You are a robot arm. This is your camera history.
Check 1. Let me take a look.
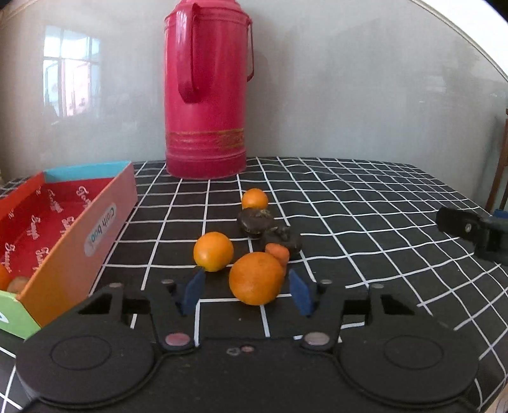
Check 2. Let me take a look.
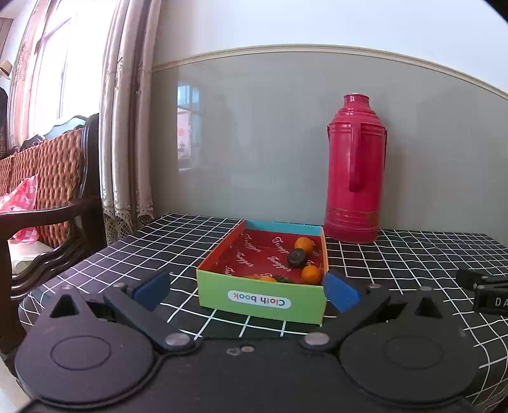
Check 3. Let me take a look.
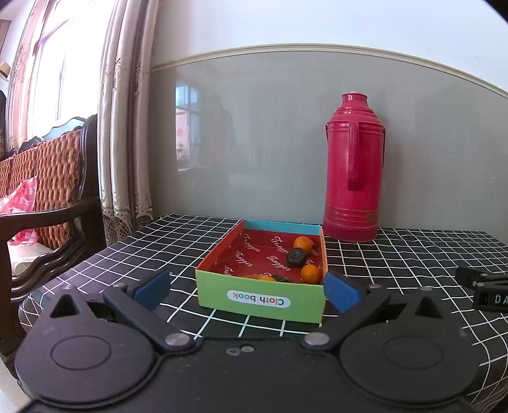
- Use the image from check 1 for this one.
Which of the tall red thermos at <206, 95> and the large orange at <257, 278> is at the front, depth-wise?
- the large orange
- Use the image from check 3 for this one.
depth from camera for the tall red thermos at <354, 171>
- 18.8 in
